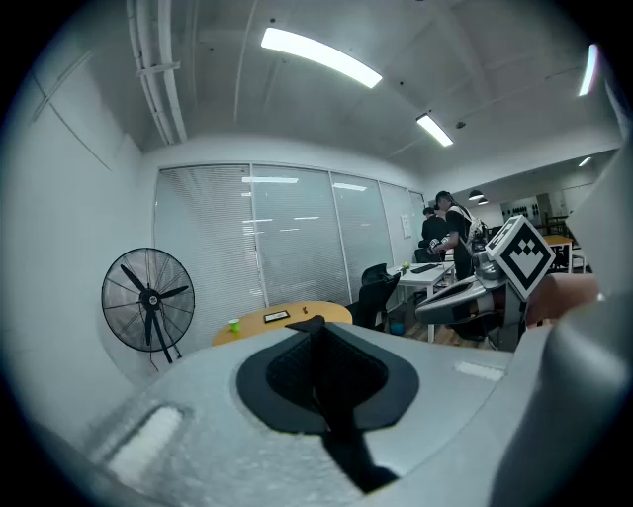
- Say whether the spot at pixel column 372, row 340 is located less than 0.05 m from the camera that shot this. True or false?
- false
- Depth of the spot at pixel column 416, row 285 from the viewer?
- 140 cm
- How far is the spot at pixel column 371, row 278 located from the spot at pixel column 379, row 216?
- 156 cm
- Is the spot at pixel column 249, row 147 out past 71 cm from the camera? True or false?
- true
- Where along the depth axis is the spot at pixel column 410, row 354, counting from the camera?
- 6 cm
